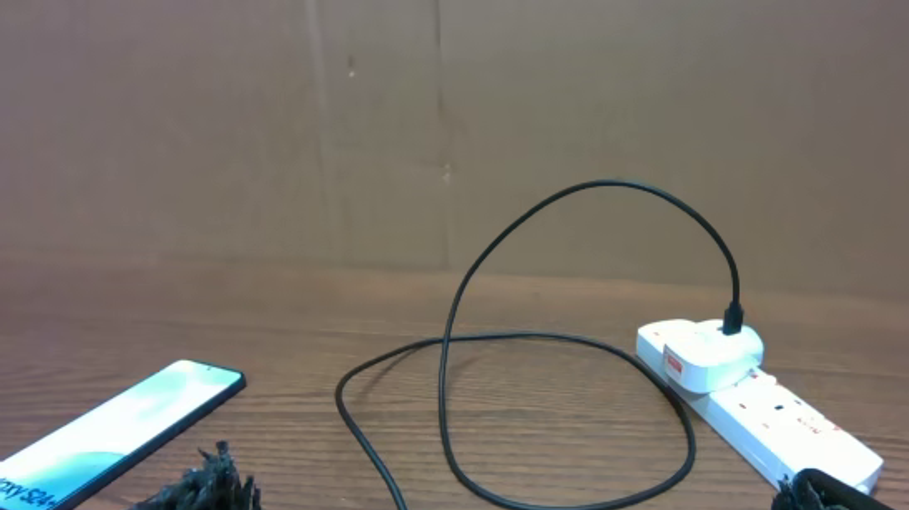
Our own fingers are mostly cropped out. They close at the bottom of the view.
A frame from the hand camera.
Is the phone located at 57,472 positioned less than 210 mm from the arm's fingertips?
No.
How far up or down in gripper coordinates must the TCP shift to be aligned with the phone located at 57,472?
Down by 169 mm.
